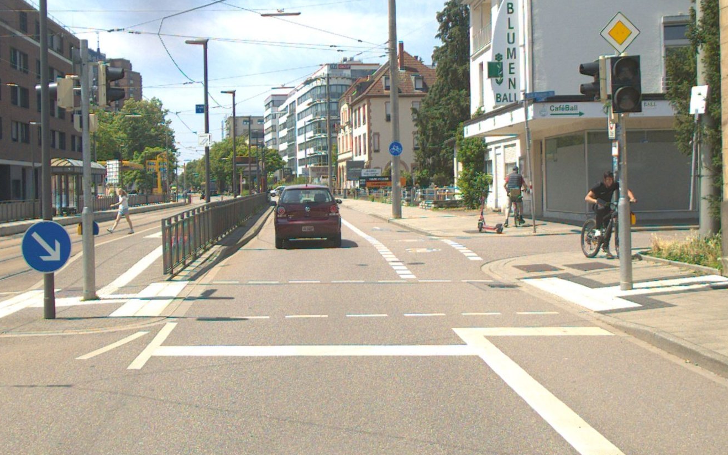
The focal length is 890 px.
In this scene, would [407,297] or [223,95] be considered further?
[223,95]

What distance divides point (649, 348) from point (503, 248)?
11.5 metres

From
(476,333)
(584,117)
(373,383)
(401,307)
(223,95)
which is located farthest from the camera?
(223,95)

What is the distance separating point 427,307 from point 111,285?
5.66m

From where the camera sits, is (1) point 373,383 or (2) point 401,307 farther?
(2) point 401,307

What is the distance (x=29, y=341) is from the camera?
30.2 feet

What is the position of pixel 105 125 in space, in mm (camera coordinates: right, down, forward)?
(-3124, -1176, 10631)

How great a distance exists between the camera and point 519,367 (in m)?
7.71

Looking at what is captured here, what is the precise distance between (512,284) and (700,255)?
9.65 ft

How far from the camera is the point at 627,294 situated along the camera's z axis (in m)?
12.2

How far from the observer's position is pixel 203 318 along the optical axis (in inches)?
413

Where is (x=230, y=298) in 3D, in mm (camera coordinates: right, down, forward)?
(-1830, 928, 12210)

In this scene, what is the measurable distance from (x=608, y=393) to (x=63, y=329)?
238 inches

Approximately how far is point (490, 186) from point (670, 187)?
43.1 feet

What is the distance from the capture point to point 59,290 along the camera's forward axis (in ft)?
46.4

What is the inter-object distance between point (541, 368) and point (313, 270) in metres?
8.96

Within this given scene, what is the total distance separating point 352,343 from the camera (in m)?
8.90

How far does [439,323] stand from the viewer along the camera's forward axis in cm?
1005

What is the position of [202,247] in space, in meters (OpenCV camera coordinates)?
(-3.37, 0.39, 18.46)

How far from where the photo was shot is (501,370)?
7.62m

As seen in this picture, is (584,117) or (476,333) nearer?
(476,333)

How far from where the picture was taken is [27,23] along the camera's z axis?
252 ft

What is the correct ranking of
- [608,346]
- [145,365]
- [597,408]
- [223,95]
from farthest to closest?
[223,95], [608,346], [145,365], [597,408]
